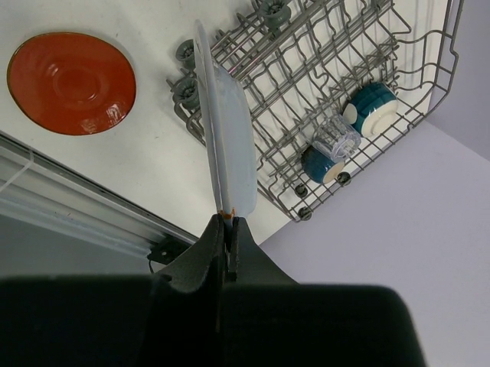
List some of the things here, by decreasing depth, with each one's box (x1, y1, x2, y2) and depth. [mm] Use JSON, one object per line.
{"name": "blue ceramic mug", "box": [301, 146, 345, 184], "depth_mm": 625}
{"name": "blue ceramic mug", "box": [343, 83, 398, 138], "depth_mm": 573}
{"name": "clear glass cup", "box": [311, 113, 361, 163], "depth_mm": 532}
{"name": "metal dish rack", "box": [211, 0, 464, 222], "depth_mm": 484}
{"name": "red plate", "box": [7, 33, 136, 135], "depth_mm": 316}

